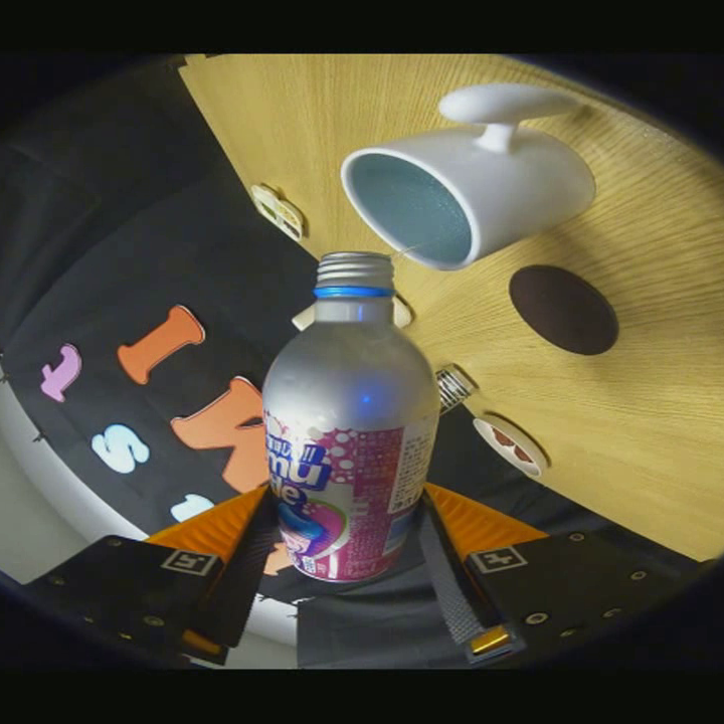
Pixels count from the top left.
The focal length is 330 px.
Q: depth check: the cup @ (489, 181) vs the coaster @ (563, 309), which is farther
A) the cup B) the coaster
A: B) the coaster
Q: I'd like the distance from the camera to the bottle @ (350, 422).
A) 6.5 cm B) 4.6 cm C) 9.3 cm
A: C) 9.3 cm
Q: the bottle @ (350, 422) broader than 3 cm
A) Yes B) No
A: A) Yes
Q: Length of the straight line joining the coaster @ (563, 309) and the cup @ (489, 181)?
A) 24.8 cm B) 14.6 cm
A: B) 14.6 cm
